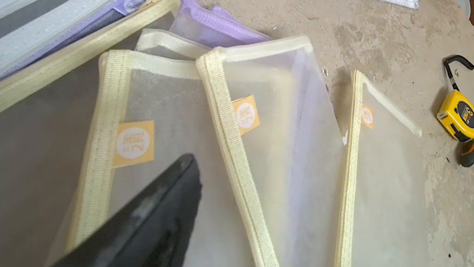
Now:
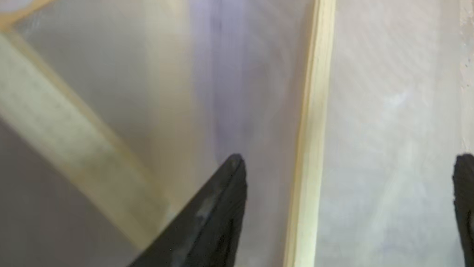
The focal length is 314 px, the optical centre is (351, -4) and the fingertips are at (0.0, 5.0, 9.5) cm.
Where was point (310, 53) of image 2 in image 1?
[344, 193]
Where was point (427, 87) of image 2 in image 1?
[404, 251]
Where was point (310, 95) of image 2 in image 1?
[344, 226]
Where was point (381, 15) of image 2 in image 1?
[378, 183]
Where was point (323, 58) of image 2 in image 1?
[351, 199]
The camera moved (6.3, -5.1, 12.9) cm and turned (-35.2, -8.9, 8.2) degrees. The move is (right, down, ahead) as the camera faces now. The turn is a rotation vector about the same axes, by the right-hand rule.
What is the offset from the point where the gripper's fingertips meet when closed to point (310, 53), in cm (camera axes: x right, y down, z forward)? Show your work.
Match in image 1: (344, 193)
Lens distortion: small
With the camera's turn undone = (344, 193) rotated by (35.2, 8.9, -8.2) degrees = (403, -24)
Disparity in x = 403 − 310 = 93 px
Pixels from centre = 403 − 351 = 52 px
Depth = (focal length × move right − pixels from centre × move ahead) / disparity = (314 × 6.3 − 52 × 12.9) / 93 = (1978.2 − 670.8) / 93 = 1307.4 / 93 = 14.1 cm
Right of the camera ≈ -1.9 cm
Down from the camera ≈ 2.4 cm
Offset = (right, down, depth) − fingertips = (-1.9, 2.4, 14.1) − (0.0, 5.0, 9.5) = (-1.9, -2.6, 4.6) cm
Would the fingertips close on that exact spot? no
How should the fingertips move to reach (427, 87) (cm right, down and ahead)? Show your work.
Match in image 1: (404, 251)
Lens distortion: small, but non-square pixels can throw off triangulation
Depth ≈ 20.9 cm
Right of the camera ≈ 5.0 cm
Down from the camera ≈ 5.7 cm
Offset = (right, down, depth) − fingertips = (5.0, 5.7, 20.9) − (0.0, 5.0, 9.5) = (5.0, 0.7, 11.4) cm
Would the fingertips close on that exact spot? no
